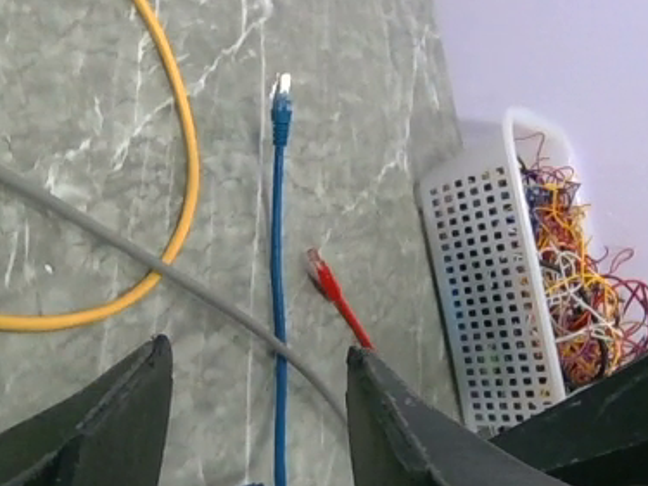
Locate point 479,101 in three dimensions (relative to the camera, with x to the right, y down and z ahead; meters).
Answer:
(0.182, -0.166, 0.818)

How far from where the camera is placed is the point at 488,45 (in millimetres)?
810

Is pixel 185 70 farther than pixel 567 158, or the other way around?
pixel 567 158

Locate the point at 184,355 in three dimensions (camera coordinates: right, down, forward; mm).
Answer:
(-73, 58, 345)

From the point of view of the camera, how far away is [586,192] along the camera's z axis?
76.4cm

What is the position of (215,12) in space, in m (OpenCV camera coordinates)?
(-0.069, -0.145, 0.432)

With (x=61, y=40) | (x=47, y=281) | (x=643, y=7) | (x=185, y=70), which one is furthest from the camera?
(x=643, y=7)

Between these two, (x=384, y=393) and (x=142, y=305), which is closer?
(x=384, y=393)

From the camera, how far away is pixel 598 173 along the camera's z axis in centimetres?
75.7

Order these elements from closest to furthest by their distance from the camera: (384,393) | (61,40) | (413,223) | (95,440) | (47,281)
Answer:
(95,440)
(384,393)
(47,281)
(61,40)
(413,223)

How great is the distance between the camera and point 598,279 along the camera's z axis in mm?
606

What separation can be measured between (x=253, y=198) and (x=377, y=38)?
290mm

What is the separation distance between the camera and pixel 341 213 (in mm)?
518

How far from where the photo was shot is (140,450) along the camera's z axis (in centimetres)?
11.5

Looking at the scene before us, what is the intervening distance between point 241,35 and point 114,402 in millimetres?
386

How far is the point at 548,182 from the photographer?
27.76 inches

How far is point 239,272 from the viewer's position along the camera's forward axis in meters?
0.398

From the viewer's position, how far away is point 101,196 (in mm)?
320

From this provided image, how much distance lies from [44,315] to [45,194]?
51mm

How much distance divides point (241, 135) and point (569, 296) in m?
0.333

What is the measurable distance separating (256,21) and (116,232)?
215 mm

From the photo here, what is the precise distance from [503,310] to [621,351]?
182mm

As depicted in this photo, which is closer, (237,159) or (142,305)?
(142,305)
